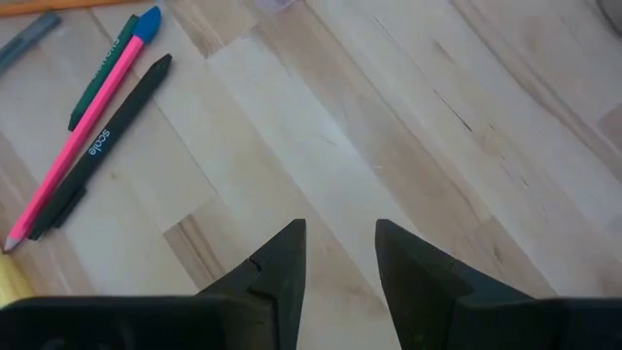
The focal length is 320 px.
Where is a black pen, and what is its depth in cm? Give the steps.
Pixel: (70, 192)
Edges: (34, 239), (171, 58)
Size in pixels = √((171 − 34)² + (239 − 58)²) = 227 px
Actual size ≈ 14.5 cm
Distance = focal length × actual size / size in pixels = 320 × 14.5 / 227 = 20.4 cm
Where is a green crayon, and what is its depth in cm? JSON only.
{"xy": [120, 44], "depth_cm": 21.0}
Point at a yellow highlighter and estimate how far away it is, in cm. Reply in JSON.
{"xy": [16, 291], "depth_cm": 19.2}
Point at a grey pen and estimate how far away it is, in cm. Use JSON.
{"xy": [31, 39], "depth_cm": 21.7}
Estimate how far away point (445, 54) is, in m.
0.210
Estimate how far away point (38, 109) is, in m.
0.212
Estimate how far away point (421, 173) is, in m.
0.201
